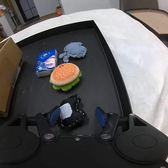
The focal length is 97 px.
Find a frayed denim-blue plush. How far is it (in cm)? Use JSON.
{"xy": [74, 51], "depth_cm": 22.8}
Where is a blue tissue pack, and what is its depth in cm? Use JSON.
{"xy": [47, 62], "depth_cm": 21.4}
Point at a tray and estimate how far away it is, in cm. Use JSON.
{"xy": [102, 64], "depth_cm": 21.2}
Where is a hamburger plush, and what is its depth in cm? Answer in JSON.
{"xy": [65, 76], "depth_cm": 17.3}
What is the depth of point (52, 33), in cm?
31.5
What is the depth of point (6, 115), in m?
0.171
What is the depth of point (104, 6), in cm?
110.5
